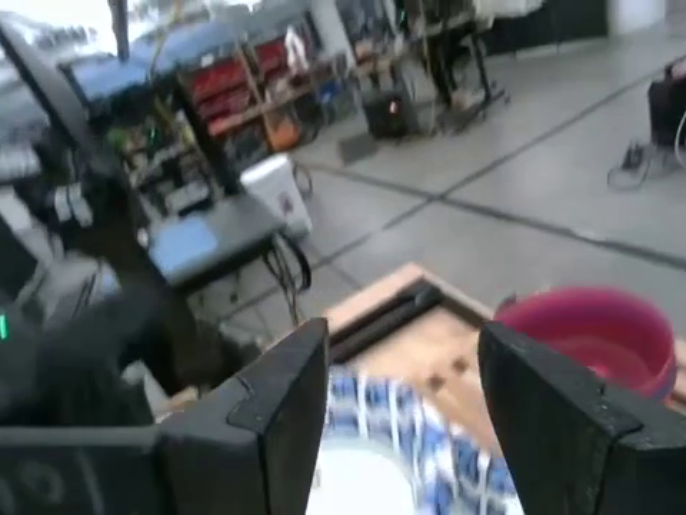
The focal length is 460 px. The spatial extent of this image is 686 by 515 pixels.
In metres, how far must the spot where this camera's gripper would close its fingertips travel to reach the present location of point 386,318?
0.709

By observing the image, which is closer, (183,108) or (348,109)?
(183,108)

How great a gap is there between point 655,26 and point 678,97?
11.757ft

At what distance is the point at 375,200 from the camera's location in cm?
402.8

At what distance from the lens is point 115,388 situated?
270 mm

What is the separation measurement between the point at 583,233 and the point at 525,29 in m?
4.517

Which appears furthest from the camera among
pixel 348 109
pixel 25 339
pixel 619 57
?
pixel 348 109

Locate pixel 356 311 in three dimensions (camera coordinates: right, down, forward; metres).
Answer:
(0.027, 0.100, 0.870)

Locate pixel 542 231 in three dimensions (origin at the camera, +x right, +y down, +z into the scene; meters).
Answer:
(1.156, -0.153, 2.635)

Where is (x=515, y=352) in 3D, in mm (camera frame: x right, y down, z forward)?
(32, 17, 84)

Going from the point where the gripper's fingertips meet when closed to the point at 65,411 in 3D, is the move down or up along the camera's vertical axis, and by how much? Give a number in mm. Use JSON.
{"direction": "down", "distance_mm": 61}

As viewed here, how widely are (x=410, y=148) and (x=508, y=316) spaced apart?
4.893 metres

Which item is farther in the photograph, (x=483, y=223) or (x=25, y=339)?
(x=483, y=223)

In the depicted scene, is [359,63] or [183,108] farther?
[359,63]

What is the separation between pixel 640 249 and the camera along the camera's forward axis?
2.148 metres

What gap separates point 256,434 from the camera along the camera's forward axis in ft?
0.197

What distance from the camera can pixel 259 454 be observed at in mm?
60

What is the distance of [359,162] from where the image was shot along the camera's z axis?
16.982ft

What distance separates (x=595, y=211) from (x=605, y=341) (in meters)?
2.618

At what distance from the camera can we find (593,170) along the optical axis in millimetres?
3018

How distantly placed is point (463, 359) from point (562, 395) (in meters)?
0.367

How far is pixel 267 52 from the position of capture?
18.722 feet

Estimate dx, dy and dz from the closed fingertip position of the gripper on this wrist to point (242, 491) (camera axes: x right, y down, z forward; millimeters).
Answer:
(-27, 8, -54)

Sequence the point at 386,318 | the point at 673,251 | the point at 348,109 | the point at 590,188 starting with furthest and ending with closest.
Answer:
the point at 348,109 → the point at 590,188 → the point at 673,251 → the point at 386,318

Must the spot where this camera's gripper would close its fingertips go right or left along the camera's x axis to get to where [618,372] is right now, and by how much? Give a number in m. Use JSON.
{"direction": "right", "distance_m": 0.177}

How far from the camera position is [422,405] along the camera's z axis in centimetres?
30.4

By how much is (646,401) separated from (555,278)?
237.6 centimetres
